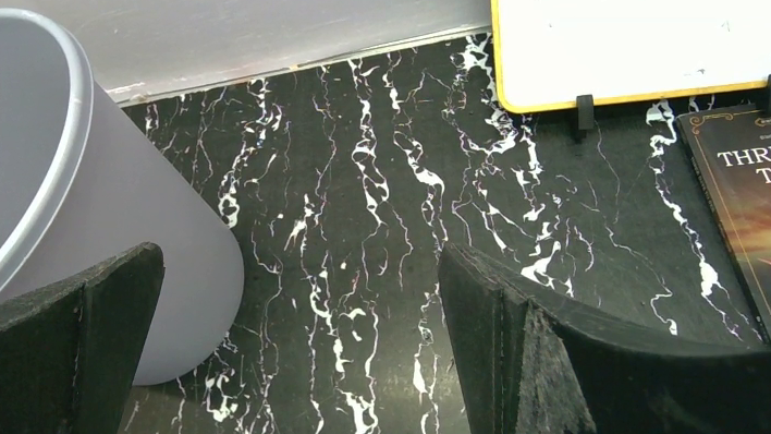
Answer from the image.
In the camera image, which side of the gripper is the whiteboard at [640, 13] on: left or right?
Right.
Looking at this image, would you say the book at [733, 137] sits within 20 centimetres of the gripper's fingertips in a direct line? True or false?
False.
Assuming the book at [733, 137] stays put, should the whiteboard at [640, 13] be carried down or up in the picture to reach it?
Down.
